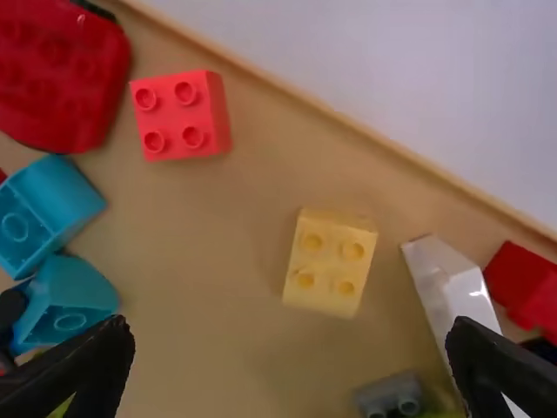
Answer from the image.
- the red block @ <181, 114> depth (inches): 5.2
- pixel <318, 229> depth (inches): 5.4
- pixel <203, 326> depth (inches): 7.1
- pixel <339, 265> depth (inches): 5.4
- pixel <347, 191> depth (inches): 5.9
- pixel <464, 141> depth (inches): 5.4
